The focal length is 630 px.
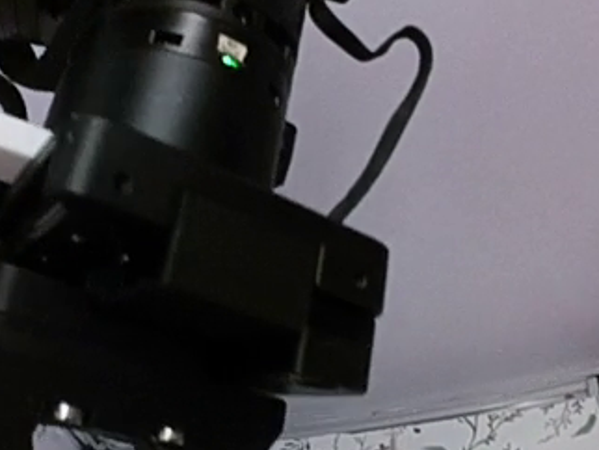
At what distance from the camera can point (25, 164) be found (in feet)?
0.345

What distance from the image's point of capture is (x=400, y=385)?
2.042ft

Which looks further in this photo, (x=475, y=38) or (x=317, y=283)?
(x=475, y=38)

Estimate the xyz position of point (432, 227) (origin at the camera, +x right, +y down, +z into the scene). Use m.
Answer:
(0.111, 0.002, 0.525)

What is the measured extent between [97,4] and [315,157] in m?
0.373

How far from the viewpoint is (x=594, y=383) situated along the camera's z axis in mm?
512

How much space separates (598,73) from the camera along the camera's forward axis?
42.6cm

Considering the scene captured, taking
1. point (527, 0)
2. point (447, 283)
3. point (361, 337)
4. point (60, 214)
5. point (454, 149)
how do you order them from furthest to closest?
1. point (447, 283)
2. point (454, 149)
3. point (527, 0)
4. point (361, 337)
5. point (60, 214)

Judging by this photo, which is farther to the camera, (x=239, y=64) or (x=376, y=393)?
(x=376, y=393)

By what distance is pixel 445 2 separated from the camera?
428mm

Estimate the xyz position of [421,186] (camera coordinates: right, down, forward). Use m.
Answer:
(0.099, -0.031, 0.509)

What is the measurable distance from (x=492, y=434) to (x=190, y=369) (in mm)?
449

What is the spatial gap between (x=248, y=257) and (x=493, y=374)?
54.8 cm

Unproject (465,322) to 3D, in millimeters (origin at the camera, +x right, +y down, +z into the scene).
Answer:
(153, 89, 564)

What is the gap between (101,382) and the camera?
10.6cm

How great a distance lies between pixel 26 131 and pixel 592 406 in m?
0.496

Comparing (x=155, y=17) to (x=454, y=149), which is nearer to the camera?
(x=155, y=17)

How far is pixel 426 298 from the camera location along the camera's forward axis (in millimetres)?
562

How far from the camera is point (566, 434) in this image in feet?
1.509

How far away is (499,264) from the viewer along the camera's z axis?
527 millimetres

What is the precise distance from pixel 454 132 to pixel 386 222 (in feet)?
0.325

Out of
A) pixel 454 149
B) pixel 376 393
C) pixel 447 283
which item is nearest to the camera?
pixel 454 149

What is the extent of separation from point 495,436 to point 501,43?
0.314 meters
